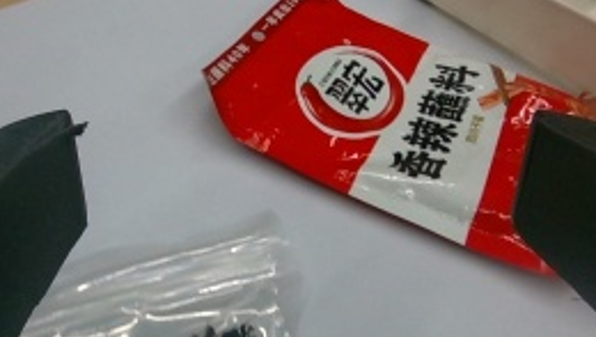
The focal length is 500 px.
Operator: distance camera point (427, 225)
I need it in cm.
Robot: 24.0 cm
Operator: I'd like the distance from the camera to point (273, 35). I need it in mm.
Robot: 309 mm
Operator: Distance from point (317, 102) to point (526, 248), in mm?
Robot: 129 mm
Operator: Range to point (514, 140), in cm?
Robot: 27.2 cm
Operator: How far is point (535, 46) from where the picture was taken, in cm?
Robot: 32.7 cm
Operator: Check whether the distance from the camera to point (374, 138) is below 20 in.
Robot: yes
